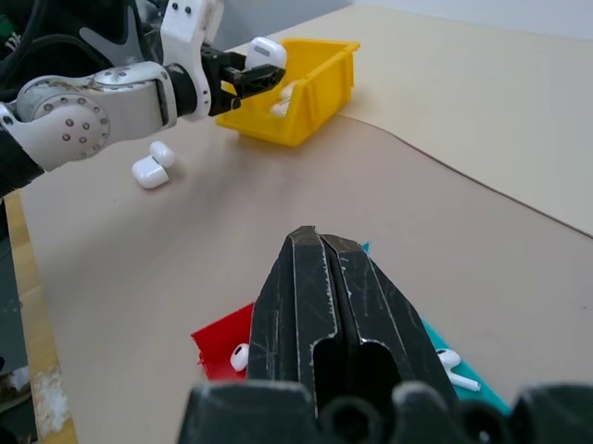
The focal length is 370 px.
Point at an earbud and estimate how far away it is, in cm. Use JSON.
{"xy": [239, 358], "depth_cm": 23.6}
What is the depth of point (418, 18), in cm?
73.5
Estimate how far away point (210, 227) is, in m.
0.356
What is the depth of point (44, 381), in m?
0.263
